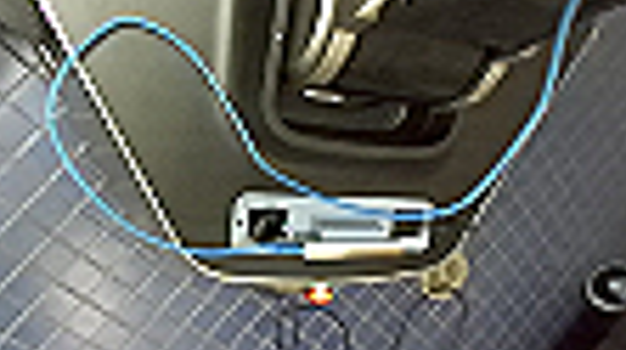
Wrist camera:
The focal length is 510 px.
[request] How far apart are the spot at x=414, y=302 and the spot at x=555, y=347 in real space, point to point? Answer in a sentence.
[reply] Going straight from the spot at x=414, y=302 to the spot at x=555, y=347 covers 537 mm.
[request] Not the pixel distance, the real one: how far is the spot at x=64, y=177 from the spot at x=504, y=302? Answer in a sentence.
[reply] The spot at x=504, y=302 lies at a distance from the spot at x=64, y=177 of about 981 mm.
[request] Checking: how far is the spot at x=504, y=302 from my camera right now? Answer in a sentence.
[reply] The estimated depth of the spot at x=504, y=302 from the camera is 1182 mm.
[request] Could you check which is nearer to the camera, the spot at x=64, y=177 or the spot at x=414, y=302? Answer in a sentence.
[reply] Between the spot at x=414, y=302 and the spot at x=64, y=177, the nearer to the camera turns out to be the spot at x=64, y=177.
